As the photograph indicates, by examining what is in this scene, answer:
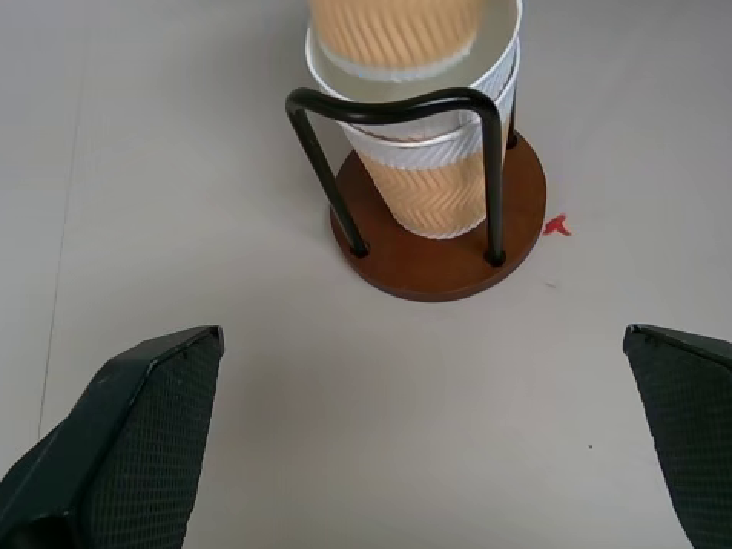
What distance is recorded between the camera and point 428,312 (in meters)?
0.28

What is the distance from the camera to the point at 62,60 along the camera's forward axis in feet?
1.31

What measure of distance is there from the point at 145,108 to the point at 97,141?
35 mm

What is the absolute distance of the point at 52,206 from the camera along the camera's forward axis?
353mm

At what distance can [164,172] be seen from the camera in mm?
345

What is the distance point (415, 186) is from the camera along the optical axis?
0.24 m

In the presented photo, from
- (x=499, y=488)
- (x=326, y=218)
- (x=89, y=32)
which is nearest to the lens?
(x=499, y=488)

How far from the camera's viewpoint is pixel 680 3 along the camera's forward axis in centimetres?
31.7

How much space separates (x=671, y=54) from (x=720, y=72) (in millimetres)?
25

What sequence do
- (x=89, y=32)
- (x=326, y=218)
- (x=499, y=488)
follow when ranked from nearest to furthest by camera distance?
(x=499, y=488), (x=326, y=218), (x=89, y=32)

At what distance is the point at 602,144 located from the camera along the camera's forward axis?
295mm

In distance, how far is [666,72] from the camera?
303 mm

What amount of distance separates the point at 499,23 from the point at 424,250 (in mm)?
118

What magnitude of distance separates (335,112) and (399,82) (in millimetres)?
23

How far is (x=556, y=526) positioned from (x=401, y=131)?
163 mm

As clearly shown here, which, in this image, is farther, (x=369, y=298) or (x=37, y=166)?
(x=37, y=166)

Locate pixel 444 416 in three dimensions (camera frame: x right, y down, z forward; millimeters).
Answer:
(34, 62, 261)

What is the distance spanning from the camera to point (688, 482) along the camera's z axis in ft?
0.28

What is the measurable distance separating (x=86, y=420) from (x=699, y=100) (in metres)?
0.31

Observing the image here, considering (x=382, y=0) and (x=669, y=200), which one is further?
(x=669, y=200)

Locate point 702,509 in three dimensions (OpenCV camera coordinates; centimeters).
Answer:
(4.6, 3.2, 8.1)

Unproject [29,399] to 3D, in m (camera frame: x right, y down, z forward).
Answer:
(-0.174, 0.065, 0.306)

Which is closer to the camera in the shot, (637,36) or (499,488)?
(499,488)
